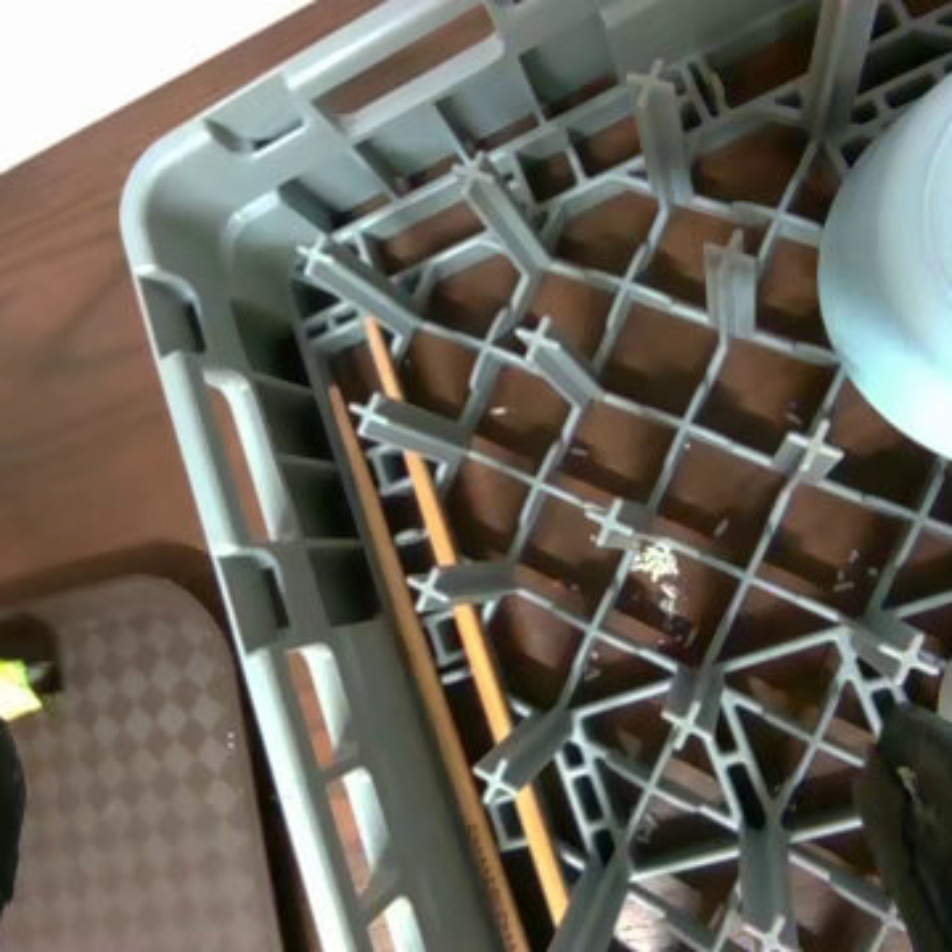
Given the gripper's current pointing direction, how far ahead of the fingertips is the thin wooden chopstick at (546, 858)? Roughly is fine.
~14 cm

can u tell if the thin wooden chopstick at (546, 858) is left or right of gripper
right

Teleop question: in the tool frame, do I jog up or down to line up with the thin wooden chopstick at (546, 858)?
down

